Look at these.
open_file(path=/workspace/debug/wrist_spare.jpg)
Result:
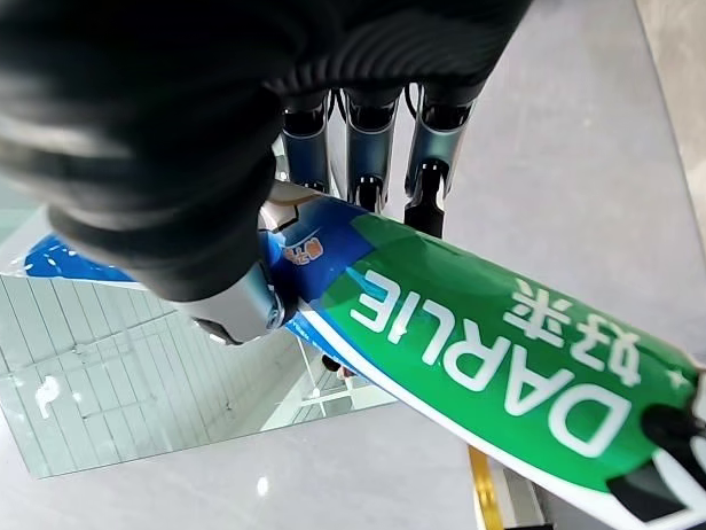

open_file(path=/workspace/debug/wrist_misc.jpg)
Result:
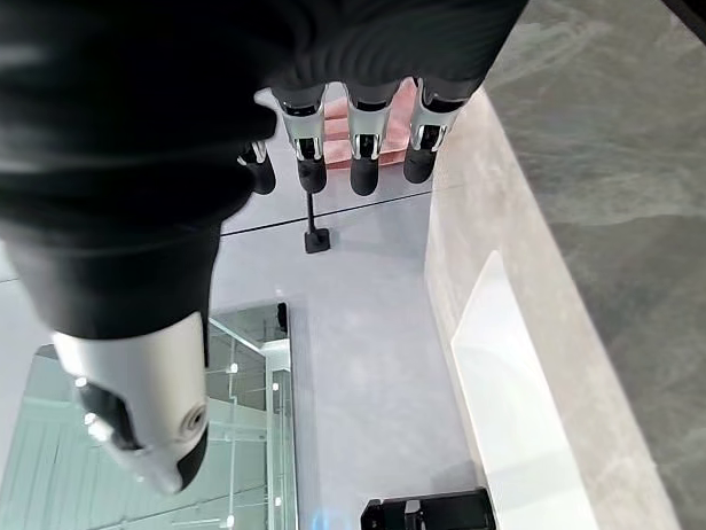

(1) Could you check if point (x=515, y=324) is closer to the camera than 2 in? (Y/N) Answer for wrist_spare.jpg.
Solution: N
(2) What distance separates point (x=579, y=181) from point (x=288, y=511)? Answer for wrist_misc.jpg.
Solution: ~24.6 in
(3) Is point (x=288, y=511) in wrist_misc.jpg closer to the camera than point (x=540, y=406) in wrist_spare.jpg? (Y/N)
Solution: N
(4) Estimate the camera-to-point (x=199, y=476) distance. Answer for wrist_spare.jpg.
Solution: ~19.5 in
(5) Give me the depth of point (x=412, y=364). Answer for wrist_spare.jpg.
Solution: ~3.9 in
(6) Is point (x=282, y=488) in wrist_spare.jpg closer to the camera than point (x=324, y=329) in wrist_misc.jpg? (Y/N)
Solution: Y
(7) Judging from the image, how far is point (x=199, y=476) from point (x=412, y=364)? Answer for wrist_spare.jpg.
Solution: ~21.0 in
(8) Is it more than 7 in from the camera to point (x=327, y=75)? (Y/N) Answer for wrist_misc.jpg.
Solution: N
